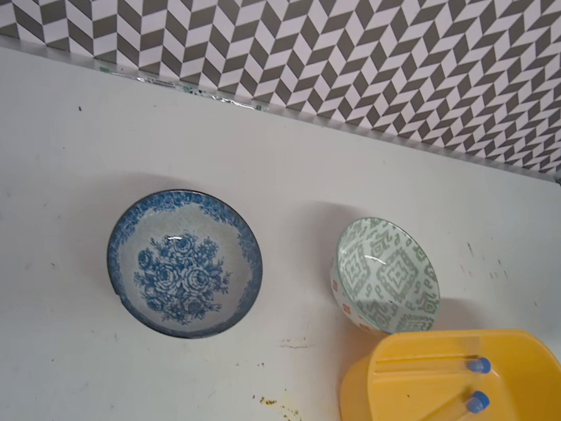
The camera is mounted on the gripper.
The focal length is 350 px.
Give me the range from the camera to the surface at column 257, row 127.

The estimated depth of the surface at column 257, row 127 from the camera is 18.0 inches.

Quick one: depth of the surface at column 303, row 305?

The surface at column 303, row 305 appears at a camera distance of 14.1 inches.

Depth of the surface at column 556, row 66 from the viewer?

Seen from the camera, the surface at column 556, row 66 lies at a depth of 21.6 inches.

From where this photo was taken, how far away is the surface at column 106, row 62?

The estimated depth of the surface at column 106, row 62 from the camera is 16.0 inches.

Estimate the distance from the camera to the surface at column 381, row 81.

Seen from the camera, the surface at column 381, row 81 lies at a depth of 20.2 inches.

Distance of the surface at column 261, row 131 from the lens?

The surface at column 261, row 131 sits 18.0 inches from the camera.

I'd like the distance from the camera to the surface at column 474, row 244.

From the viewpoint of this photo, the surface at column 474, row 244 is 21.0 inches away.

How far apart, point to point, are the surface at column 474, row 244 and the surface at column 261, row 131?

The segment joining the surface at column 474, row 244 and the surface at column 261, row 131 has a length of 13.3 inches.

